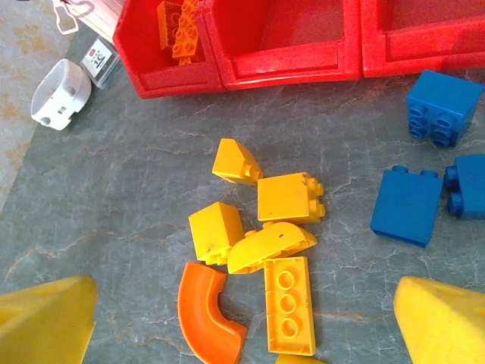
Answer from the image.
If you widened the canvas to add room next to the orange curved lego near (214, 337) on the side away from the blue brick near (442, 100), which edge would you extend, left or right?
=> left
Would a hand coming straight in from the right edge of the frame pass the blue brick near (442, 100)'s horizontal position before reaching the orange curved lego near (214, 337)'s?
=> yes
